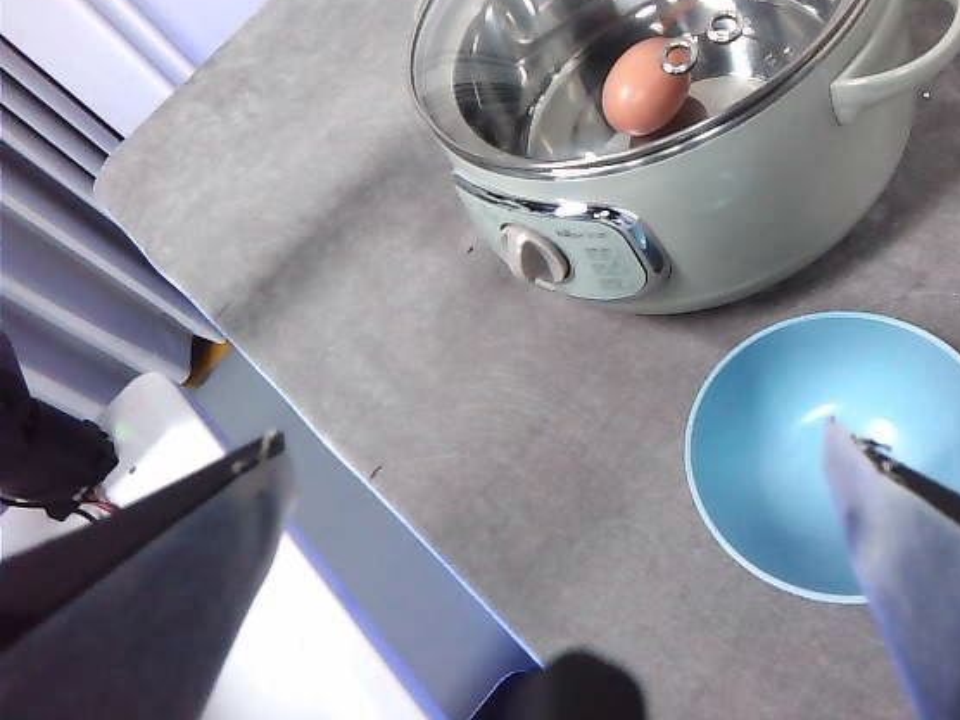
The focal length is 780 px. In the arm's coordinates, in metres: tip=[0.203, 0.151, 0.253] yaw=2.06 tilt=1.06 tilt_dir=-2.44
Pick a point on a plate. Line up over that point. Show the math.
Plate: pixel (760, 461)
Spot straight below the gripper: (763, 712)
Gap right in the picture ≈ 0.016 m
Gap up in the picture ≈ 0.097 m
Picture right, in the arm's axes = (cos(yaw), sin(yaw)) = (cos(2.06), sin(2.06)) = (-0.470, 0.883)
Picture up, in the arm's axes = (-sin(yaw), cos(yaw)) = (-0.883, -0.470)
Move = gap right · picture right + gap up · picture up = 0.016 · (-0.470, 0.883) + 0.097 · (-0.883, -0.470) = (-0.093, -0.031) m
Goal = tip + move = (0.203, 0.151) + (-0.093, -0.031) = (0.110, 0.120) m
Length of the move = √((-0.093)² + (-0.031)²) = 0.098 m
Already lined up (within 0.02 m)? 0.098 ≥ 0.02, so no
